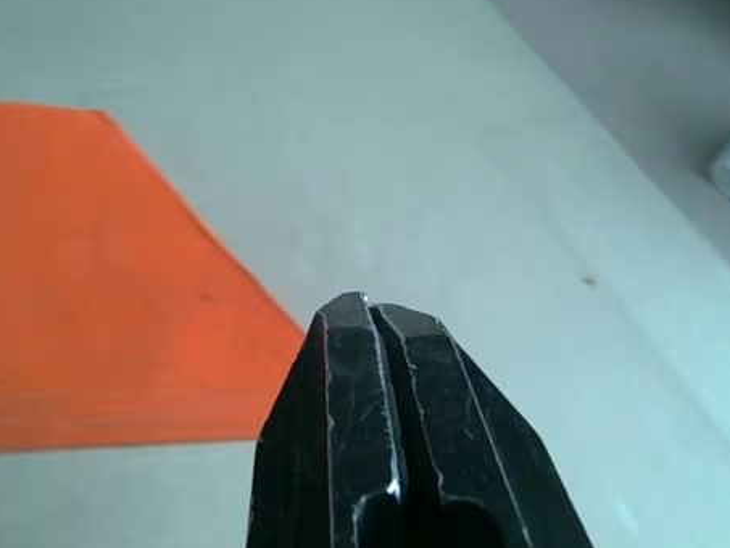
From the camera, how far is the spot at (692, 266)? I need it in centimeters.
21.9cm

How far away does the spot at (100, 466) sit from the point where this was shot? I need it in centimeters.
12.9cm

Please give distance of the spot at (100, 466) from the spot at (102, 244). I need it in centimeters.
5.7cm

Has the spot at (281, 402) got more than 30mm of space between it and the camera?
yes

